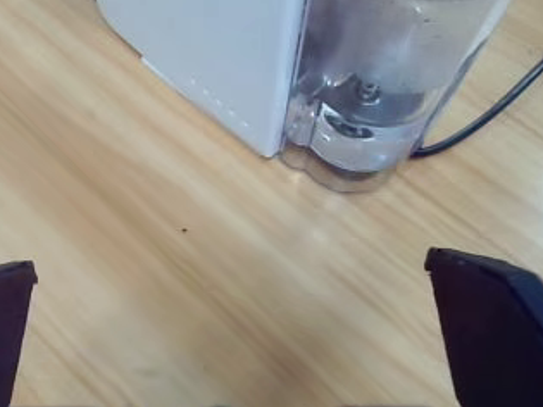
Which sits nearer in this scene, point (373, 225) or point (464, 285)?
point (464, 285)

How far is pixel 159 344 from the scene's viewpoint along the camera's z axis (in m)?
0.28

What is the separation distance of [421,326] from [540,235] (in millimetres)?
102

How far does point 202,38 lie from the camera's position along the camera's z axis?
31.5 centimetres

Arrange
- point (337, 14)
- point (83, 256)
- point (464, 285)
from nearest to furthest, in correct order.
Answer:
point (464, 285), point (337, 14), point (83, 256)

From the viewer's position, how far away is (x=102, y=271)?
29.9 centimetres

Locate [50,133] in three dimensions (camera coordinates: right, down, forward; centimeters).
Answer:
(-14.9, -4.8, 34.6)

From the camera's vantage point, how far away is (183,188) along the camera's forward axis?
33.4cm

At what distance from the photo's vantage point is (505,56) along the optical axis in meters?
0.41

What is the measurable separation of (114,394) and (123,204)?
121 mm

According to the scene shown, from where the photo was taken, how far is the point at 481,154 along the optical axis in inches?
14.44

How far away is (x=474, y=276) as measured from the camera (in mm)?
105

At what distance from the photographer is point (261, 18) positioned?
26.8 centimetres

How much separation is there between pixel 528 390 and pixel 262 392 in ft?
0.68

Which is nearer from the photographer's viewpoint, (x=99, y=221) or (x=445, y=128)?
(x=99, y=221)

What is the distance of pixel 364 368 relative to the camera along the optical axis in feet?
0.93

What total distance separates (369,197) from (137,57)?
19.5 cm

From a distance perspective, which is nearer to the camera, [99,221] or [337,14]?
[337,14]

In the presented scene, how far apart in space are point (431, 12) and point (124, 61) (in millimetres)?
234

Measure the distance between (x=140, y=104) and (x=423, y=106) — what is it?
0.19m

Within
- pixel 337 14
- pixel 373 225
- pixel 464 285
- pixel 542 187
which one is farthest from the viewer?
pixel 542 187

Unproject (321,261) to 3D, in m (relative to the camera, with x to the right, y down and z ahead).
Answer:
(0.030, 0.035, 0.316)

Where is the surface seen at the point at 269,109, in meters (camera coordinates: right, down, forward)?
(-0.002, -0.053, 0.310)
